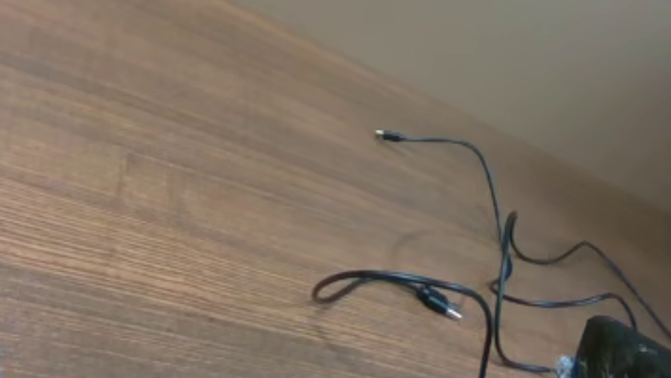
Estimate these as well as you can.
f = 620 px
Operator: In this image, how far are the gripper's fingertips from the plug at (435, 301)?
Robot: About 35.0 centimetres.
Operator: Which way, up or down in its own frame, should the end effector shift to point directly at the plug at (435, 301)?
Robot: Down.
